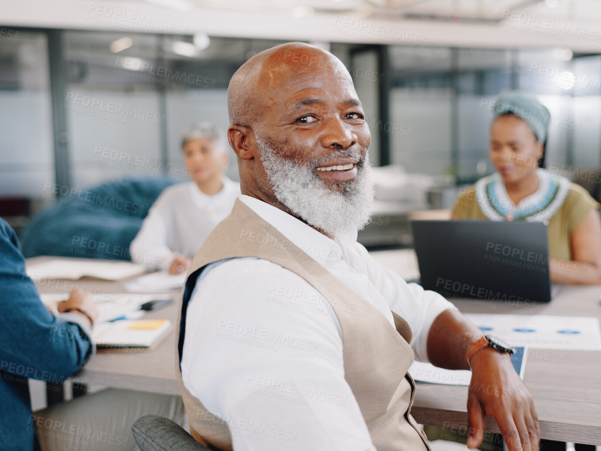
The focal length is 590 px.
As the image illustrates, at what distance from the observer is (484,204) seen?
2.37 metres

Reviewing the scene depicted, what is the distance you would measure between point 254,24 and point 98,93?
7.01 feet

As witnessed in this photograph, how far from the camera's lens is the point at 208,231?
10.2 feet

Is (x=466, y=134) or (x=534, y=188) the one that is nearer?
(x=534, y=188)

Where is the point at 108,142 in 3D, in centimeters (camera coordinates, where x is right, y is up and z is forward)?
(-233, 100, 732)

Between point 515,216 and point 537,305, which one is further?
point 515,216

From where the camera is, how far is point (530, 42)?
931 centimetres

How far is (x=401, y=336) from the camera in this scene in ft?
3.15

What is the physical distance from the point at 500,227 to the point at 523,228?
0.22ft

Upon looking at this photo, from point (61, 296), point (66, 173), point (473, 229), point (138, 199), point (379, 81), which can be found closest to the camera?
point (473, 229)

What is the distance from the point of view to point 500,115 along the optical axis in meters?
2.34

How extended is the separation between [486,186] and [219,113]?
231 inches

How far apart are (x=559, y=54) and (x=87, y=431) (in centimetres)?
987

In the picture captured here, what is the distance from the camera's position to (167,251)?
2887mm

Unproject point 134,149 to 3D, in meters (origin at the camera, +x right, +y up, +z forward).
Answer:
(-2.08, 0.95, 7.52)

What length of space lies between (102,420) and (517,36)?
30.3 feet

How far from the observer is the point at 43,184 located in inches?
281

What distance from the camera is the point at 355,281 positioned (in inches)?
39.2

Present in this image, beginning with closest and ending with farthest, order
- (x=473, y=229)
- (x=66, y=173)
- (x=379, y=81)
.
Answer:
(x=473, y=229) → (x=66, y=173) → (x=379, y=81)

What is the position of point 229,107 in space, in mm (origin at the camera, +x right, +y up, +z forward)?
(-126, 211, 1064)

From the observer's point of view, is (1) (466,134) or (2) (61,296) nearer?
(2) (61,296)

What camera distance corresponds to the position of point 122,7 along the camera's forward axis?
7195 millimetres

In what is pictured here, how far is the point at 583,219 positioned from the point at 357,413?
1.75 meters
